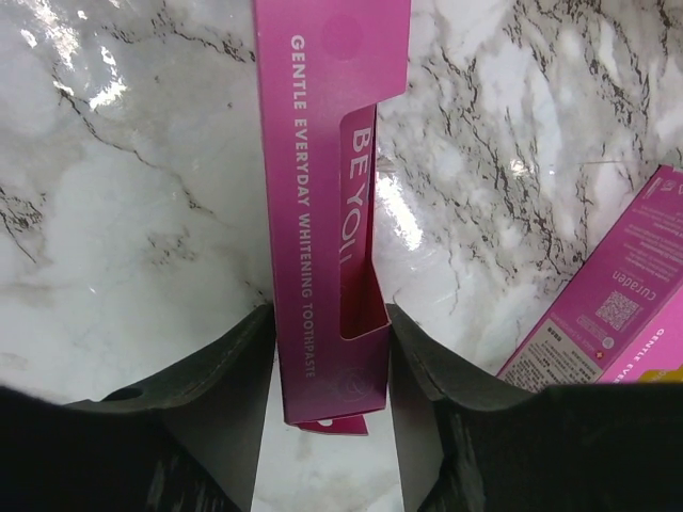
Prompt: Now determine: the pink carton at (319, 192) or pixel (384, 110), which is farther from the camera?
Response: pixel (384, 110)

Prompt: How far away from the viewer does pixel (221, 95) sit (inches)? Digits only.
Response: 4.7

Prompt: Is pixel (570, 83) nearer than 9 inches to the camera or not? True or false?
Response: True.

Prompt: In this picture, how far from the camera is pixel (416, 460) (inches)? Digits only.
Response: 3.0

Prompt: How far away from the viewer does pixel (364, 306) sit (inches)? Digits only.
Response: 5.1

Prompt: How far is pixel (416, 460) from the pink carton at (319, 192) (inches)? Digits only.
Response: 2.4

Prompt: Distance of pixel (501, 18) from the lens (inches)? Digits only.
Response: 5.0

